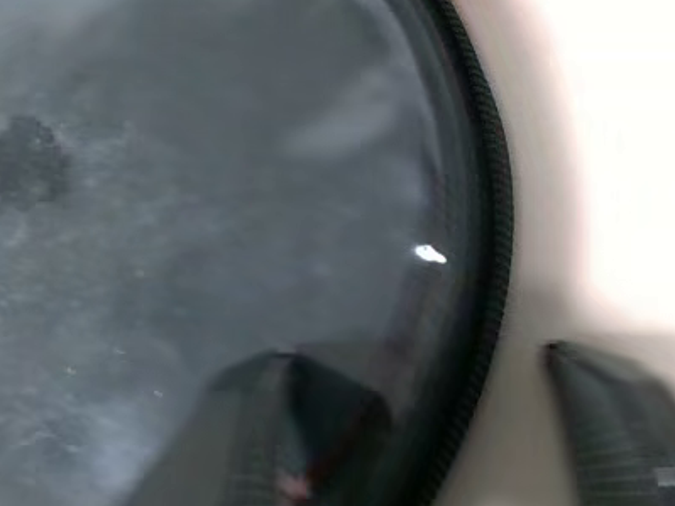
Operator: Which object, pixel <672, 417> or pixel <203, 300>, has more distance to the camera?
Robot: The farther one is pixel <203, 300>.
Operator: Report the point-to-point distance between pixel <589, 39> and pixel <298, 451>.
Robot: My estimate is 88 millimetres.
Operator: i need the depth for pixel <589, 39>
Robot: Estimated at 121 millimetres.
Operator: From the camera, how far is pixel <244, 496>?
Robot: 67 millimetres, roughly.
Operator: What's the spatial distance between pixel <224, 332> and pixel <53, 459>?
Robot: Just about 37 millimetres.
